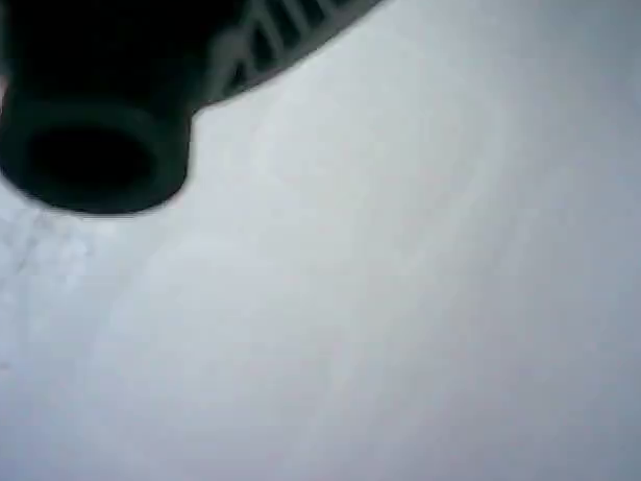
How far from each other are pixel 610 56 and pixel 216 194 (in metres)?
0.232

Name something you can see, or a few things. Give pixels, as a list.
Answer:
- black sleeve (88, 148)

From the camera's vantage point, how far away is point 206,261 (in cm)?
25.6

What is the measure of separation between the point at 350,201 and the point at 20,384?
0.203 metres

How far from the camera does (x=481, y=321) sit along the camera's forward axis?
0.274 m

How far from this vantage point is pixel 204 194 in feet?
0.827

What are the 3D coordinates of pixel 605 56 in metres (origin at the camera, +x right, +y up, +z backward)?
(0.159, 0.103, -0.261)

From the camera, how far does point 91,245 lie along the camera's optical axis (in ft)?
0.820

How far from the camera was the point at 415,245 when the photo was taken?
265mm

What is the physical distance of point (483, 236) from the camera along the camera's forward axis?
268 mm

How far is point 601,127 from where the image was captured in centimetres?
26.6

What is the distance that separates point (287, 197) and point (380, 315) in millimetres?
86

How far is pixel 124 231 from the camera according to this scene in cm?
25.1

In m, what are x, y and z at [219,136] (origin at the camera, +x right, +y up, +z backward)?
(-0.053, 0.055, -0.249)

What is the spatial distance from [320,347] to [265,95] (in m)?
0.142
